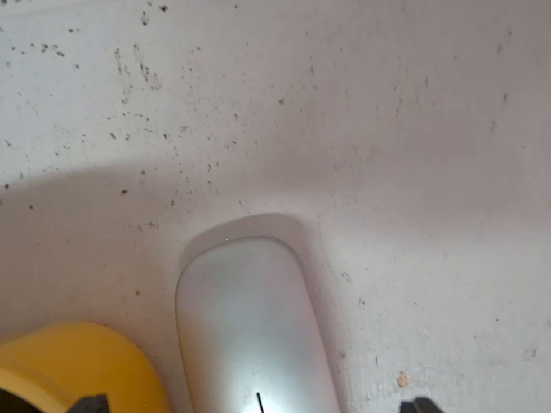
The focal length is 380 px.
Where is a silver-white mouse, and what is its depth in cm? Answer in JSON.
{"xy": [258, 376], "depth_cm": 14.6}
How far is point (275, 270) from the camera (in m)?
0.154
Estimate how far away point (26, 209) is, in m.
0.176
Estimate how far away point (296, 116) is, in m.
0.161
